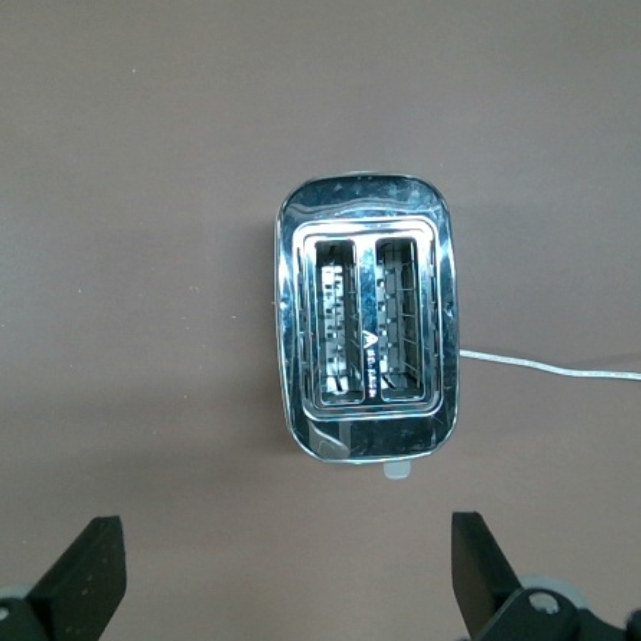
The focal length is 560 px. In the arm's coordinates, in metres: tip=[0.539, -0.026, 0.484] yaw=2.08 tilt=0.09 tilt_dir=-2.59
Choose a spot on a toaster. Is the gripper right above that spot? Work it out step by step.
Toaster: pixel (365, 321)
Going straight down, the gripper lands at: (311, 381)
Error right in the image ≈ 0.047 m
Error up in the image ≈ 0.051 m
Image right, in the arm's axes = (cos(yaw), sin(yaw)) = (cos(2.08), sin(2.08)) = (-0.487, 0.873)
Image up, in the arm's axes = (-sin(yaw), cos(yaw)) = (-0.873, -0.487)
Move = error right · image right + error up · image up = 0.047 · (-0.487, 0.873) + 0.051 · (-0.873, -0.487) = (-0.067, 0.016) m
Target = tip + move = (0.539, -0.026) + (-0.067, 0.016) = (0.472, -0.010) m
Length of the move = √((-0.067)² + 0.016²) = 0.069 m
Lined up (within 0.02 m)? 0.069 ≥ 0.02, so no
